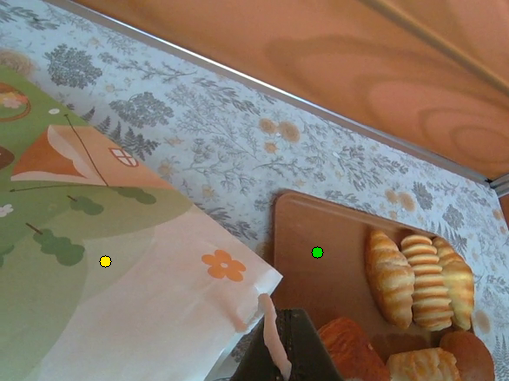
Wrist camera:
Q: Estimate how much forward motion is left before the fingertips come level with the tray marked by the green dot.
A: about 32.1 cm
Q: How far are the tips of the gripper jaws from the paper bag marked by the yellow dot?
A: about 17.5 cm
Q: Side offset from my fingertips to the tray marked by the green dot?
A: 4.9 cm right
